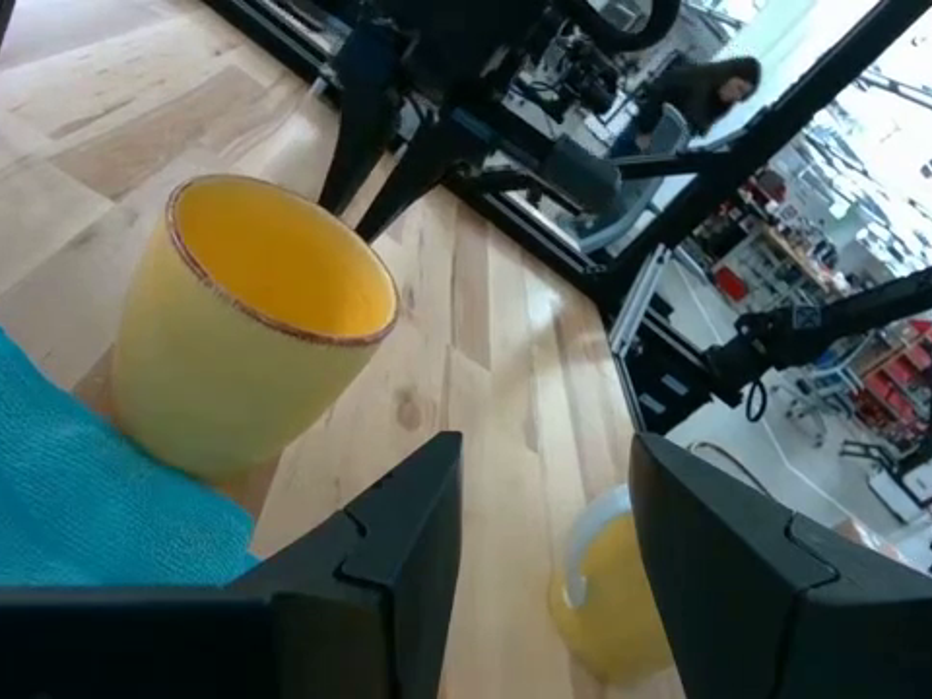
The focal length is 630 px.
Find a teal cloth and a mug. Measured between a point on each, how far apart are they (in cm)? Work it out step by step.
Teal cloth: at (22, 498), depth ≈ 20.5 cm
Mug: at (251, 356), depth ≈ 22.3 cm
Gap across the image ≈ 8.4 cm
Depth gap = 22.3 - 20.5 = 1.8 cm
Distance = √(gap across the image² + depth gap²) = √(8.4² + 1.8²) = 8.6 cm
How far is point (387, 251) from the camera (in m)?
0.531
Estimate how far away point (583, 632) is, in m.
0.348
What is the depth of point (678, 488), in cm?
8.5
